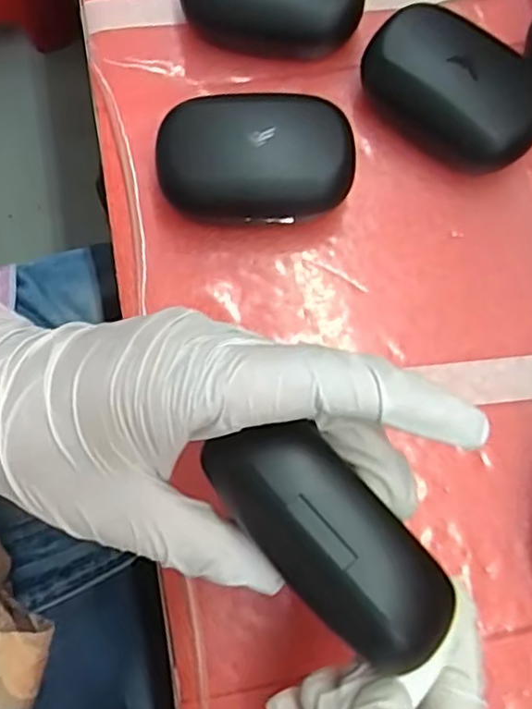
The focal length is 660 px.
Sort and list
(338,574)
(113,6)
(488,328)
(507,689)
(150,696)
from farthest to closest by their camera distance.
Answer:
(150,696)
(113,6)
(488,328)
(507,689)
(338,574)

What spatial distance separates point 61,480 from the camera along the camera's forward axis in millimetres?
186

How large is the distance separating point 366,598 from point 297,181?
0.572ft

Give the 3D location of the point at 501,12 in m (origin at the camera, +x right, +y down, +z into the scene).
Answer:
(0.122, -0.178, 0.341)

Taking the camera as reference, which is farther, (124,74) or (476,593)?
(124,74)

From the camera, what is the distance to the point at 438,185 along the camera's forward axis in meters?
0.316

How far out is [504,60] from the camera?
297mm

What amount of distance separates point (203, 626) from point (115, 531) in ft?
0.331

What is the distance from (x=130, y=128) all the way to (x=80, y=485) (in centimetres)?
19.8

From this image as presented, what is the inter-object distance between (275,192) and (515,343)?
12.7cm

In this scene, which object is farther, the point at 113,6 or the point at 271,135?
the point at 113,6

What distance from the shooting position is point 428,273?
1.001 feet

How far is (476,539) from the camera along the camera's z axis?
0.921 ft

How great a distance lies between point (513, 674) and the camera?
26.9cm

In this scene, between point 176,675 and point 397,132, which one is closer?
point 176,675

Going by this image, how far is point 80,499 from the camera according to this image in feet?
0.615

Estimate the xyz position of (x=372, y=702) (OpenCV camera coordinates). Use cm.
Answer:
(2.9, 9.6, 18.6)

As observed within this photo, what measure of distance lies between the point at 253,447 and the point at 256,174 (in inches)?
5.47

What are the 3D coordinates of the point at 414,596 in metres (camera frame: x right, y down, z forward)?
(0.039, 0.064, 0.179)

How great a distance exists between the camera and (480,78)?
0.287 m

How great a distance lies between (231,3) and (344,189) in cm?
10.3

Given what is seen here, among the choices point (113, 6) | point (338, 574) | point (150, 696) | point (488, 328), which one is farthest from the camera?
point (150, 696)

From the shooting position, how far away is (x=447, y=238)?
12.18 inches
